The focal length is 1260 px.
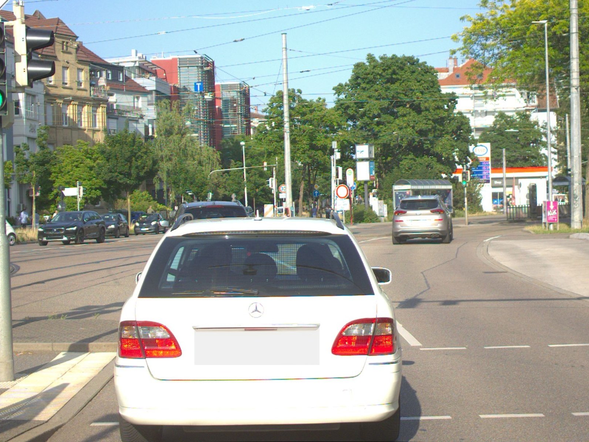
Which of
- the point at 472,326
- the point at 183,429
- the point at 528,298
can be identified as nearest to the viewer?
the point at 183,429

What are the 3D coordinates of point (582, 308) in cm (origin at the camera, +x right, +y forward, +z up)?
(409, 1785, -123)

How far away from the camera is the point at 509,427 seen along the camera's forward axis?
8758 millimetres

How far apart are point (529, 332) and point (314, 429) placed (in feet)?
27.8

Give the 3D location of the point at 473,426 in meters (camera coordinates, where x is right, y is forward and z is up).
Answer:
(1.26, 8.88, -1.44)

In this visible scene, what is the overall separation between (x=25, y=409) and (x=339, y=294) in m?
3.73

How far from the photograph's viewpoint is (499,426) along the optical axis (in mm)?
8883

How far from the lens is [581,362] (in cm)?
1213

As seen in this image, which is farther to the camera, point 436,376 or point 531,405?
point 436,376

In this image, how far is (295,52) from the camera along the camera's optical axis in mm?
72622

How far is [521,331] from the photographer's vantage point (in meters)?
14.9

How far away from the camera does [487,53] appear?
60.7 meters

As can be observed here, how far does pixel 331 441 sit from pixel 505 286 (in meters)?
15.5

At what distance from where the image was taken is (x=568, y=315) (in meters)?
16.7

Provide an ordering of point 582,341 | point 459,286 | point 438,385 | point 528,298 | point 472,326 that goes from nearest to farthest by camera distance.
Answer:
point 438,385
point 582,341
point 472,326
point 528,298
point 459,286

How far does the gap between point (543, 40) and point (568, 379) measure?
47.1m

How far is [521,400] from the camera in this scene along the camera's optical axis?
32.7 feet

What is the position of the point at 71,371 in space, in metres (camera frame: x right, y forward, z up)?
(-2.09, 11.85, -1.40)

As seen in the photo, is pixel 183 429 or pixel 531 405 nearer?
pixel 183 429

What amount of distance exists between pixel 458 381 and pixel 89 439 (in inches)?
146

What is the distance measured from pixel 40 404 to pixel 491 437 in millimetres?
3655

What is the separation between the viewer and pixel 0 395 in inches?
418

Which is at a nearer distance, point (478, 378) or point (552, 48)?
point (478, 378)
